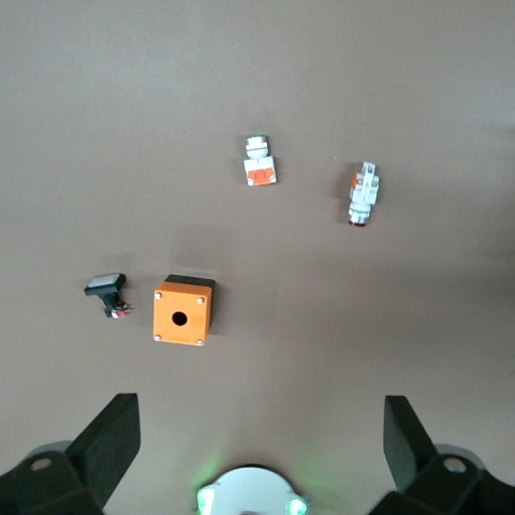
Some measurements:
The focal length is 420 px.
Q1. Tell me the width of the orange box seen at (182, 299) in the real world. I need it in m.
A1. Close to 0.076 metres.

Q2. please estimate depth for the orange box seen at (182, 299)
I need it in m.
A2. Roughly 0.560 metres from the viewpoint.

